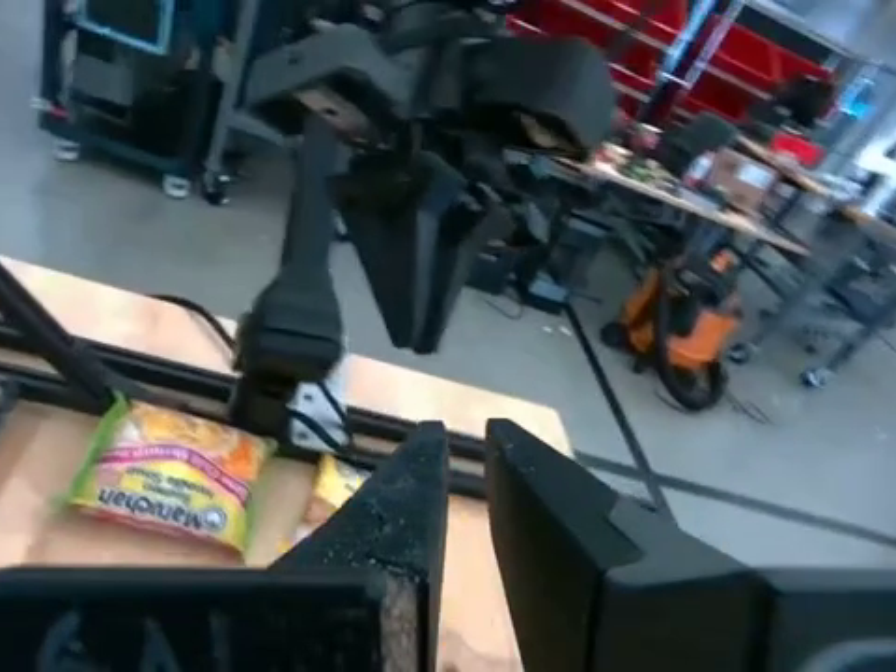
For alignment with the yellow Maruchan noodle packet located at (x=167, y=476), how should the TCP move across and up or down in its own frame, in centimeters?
Go 19.4 cm to the left and 20.6 cm down.
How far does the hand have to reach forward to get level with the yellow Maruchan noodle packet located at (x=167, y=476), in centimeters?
Approximately 30.1 cm.
